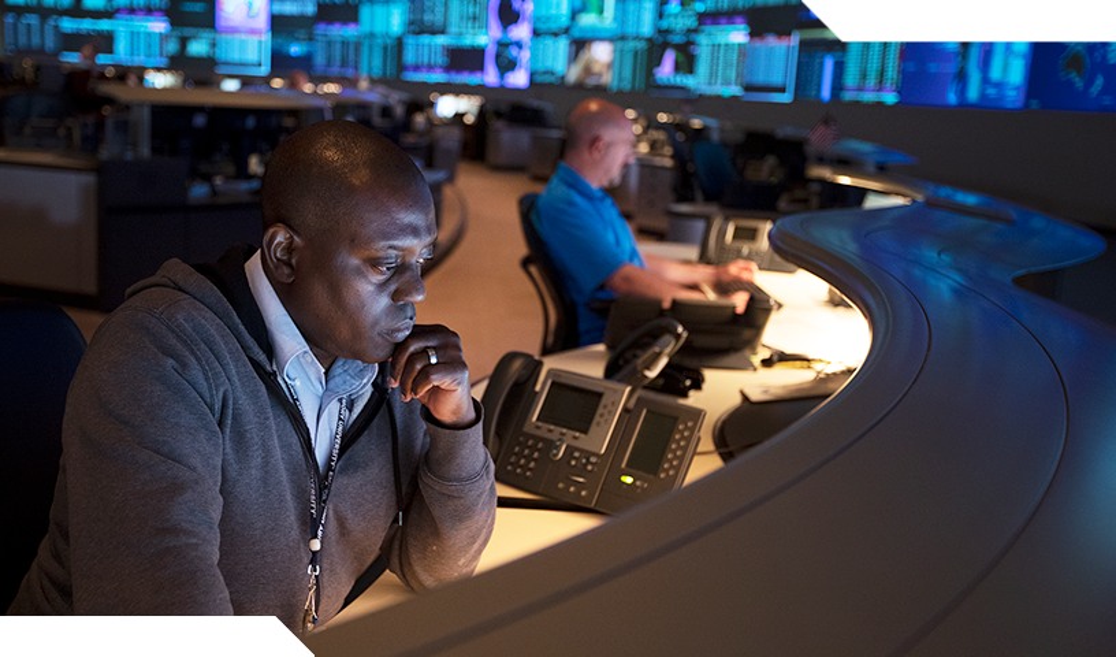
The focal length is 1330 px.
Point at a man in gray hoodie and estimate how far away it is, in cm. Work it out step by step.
Pixel: (275, 416)
Endpoints: (127, 613), (427, 186)
Size in pixels = sqrt((427 - 127)**2 + (613 - 186)**2) = 522 px
Physical size ~ 67.5 cm
Depth = focal length * physical size / size in pixels = 1330 * 67.5 / 522 = 172.0 cm
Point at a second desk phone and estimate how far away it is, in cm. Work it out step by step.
Pixel: (588, 431)
Endpoints: (484, 420), (695, 445)
Size in pixels = sqrt((695 - 484)**2 + (445 - 420)**2) = 212 px
Physical size ~ 34.4 cm
Depth = focal length * physical size / size in pixels = 1330 * 34.4 / 212 = 215.8 cm
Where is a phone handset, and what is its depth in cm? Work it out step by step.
Pixel: (508, 398)
Endpoints: (488, 452), (523, 352)
Size in pixels = sqrt((523 - 488)**2 + (452 - 352)**2) = 106 px
Physical size ~ 17.6 cm
Depth = focal length * physical size / size in pixels = 1330 * 17.6 / 106 = 220.8 cm
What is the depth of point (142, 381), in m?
1.60
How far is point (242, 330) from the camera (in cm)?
171.1
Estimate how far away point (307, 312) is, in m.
1.75
